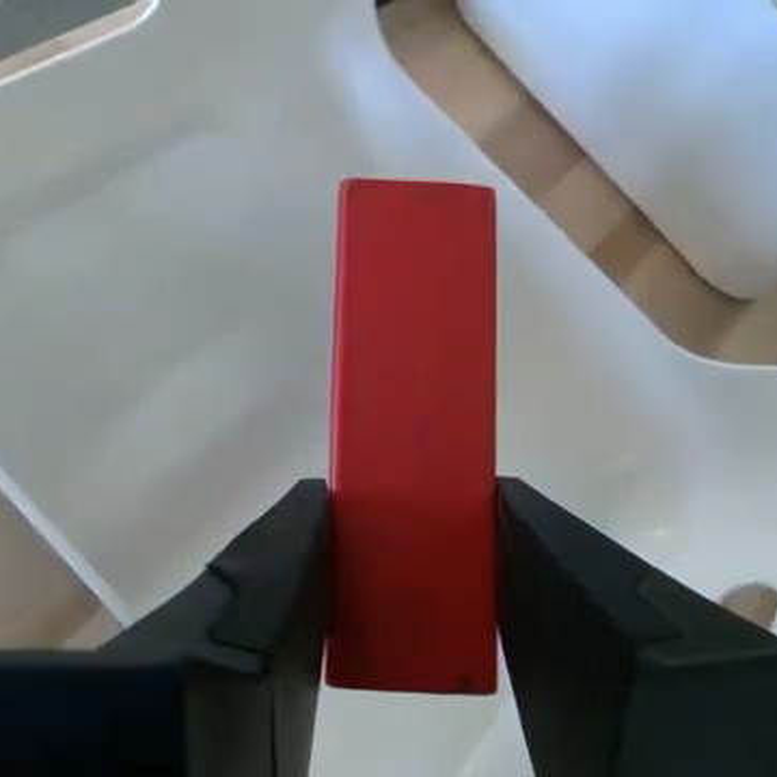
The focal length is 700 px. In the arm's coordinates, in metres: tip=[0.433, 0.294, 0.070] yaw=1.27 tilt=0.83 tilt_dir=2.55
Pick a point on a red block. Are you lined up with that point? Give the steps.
Red block: pixel (413, 454)
Where the gripper would land if lowered vertically: (412, 516)
Error right in the image ≈ -0.006 m
Error up in the image ≈ 0.006 m
Image right, in the arm's axes = (cos(yaw), sin(yaw)) = (cos(1.27), sin(1.27)) = (0.296, 0.955)
Image up, in the arm's axes = (-sin(yaw), cos(yaw)) = (-0.955, 0.296)
Move = error right * image right + error up * image up = -0.006 * (0.296, 0.955) + 0.006 * (-0.955, 0.296) = (-0.008, -0.004) m
Goal = tip + move = (0.433, 0.294) + (-0.008, -0.004) = (0.425, 0.290) m
Length of the move = sqrt((-0.008)^2 + (-0.004)^2) = 0.009 m
Lined up (within 0.02 m)? 0.009 < 0.02, so yes
